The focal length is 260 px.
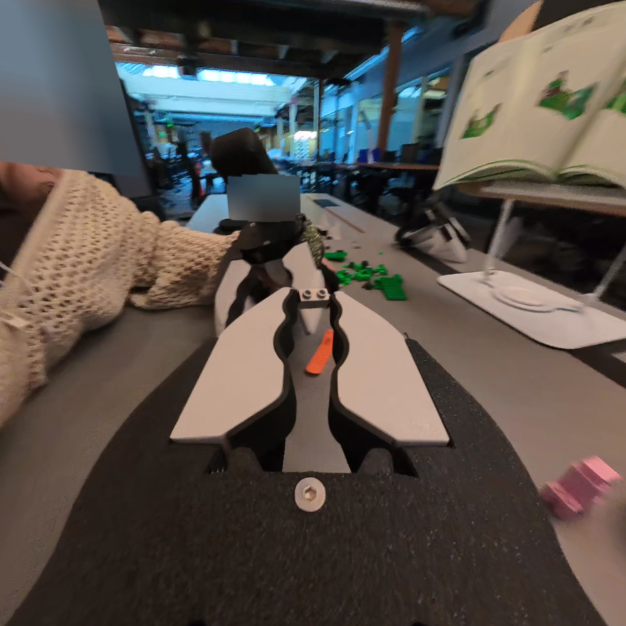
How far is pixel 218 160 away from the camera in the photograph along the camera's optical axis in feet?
0.700

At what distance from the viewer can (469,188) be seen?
409 millimetres

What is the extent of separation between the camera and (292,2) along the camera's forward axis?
3.487 metres

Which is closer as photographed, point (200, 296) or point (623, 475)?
point (623, 475)

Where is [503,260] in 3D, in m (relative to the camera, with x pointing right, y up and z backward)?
(2.033, 0.566, -2.806)

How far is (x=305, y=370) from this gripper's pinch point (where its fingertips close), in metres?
0.152

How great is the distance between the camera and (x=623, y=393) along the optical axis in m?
0.260

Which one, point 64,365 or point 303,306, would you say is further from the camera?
point 64,365

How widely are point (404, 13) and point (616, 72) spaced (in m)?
5.435

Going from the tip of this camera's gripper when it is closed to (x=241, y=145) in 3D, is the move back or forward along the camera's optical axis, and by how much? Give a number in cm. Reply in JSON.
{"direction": "forward", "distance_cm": 6.4}

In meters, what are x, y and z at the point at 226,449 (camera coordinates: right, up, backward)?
(-0.020, -0.032, -0.062)

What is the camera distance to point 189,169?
2.975 m

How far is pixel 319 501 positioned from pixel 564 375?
13.92 inches

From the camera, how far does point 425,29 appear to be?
4.043 meters

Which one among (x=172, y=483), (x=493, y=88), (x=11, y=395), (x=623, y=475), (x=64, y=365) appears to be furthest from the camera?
(x=493, y=88)

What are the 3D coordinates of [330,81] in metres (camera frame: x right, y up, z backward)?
(0.315, 4.180, -4.739)

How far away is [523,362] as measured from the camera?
297 millimetres

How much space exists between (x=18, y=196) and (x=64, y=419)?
22.5cm

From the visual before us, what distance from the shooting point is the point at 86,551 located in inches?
1.78

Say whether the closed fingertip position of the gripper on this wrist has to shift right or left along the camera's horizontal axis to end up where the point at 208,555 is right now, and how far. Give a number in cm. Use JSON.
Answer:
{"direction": "left", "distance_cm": 1.7}

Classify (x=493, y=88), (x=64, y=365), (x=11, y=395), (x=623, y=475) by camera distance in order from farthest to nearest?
(x=493, y=88), (x=64, y=365), (x=11, y=395), (x=623, y=475)

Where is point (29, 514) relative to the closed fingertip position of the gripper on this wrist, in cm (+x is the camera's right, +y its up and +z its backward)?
(-17.6, -13.4, -2.0)

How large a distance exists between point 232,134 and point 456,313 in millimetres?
358

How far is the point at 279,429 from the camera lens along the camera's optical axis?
0.072 meters

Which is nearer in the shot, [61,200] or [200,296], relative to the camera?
[61,200]

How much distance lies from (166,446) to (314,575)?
0.134 feet

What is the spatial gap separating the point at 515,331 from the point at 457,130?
311 mm
